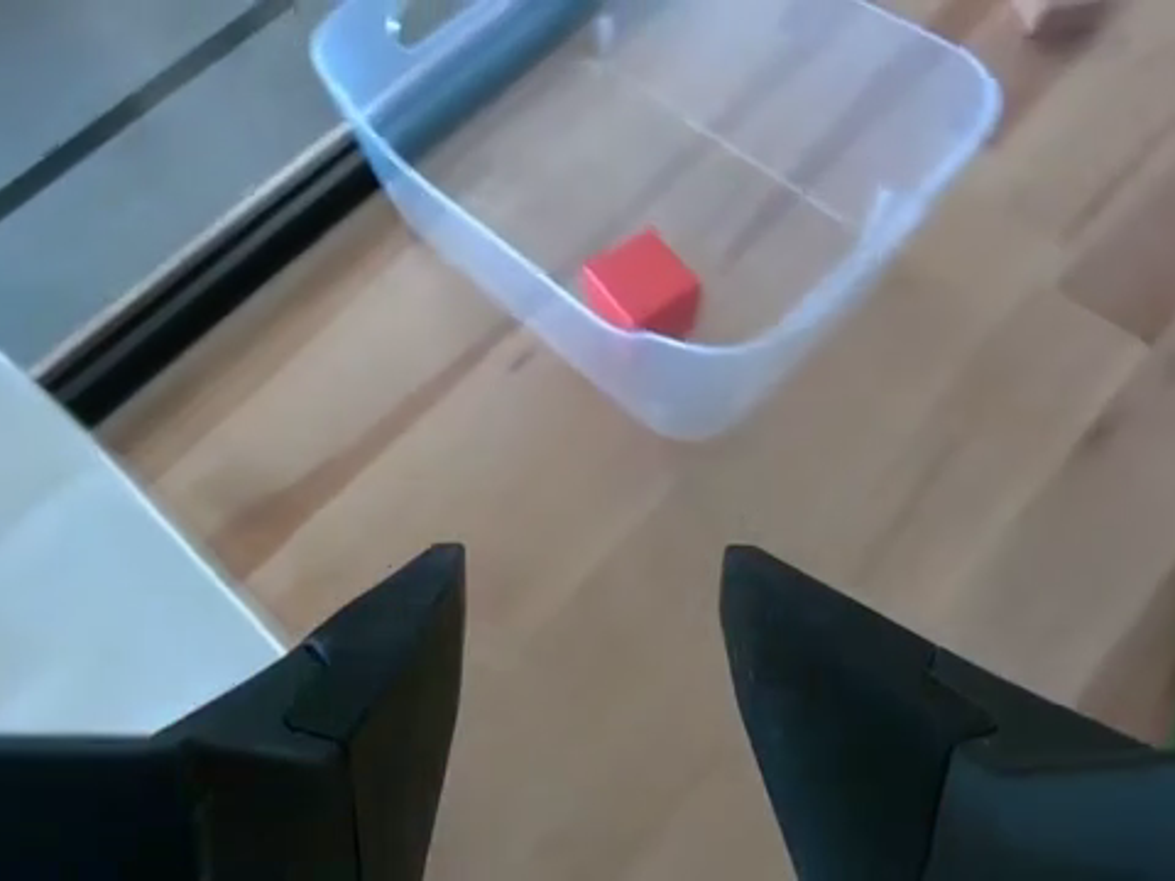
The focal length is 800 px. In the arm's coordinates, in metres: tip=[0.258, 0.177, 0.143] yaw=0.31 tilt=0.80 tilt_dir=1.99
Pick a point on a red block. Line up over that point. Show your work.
Red block: at (640, 282)
Where the gripper would land: (623, 723)
Offset right in the image ≈ 0.013 m
Offset up in the image ≈ 0.143 m
Image right, in the arm's axes = (cos(yaw), sin(yaw)) = (cos(0.31), sin(0.31)) = (0.952, 0.305)
Image up, in the arm's axes = (-sin(yaw), cos(yaw)) = (-0.305, 0.952)
Move = offset right · image right + offset up · image up = 0.013 · (0.952, 0.305) + 0.143 · (-0.305, 0.952) = (-0.031, 0.140) m
New position = tip + move = (0.258, 0.177) + (-0.031, 0.140) = (0.227, 0.317) m
Distance to move = √((-0.031)² + 0.140²) = 0.143 m
Lined up before the move (within 0.02 m)? 0.143 ≥ 0.02, so no
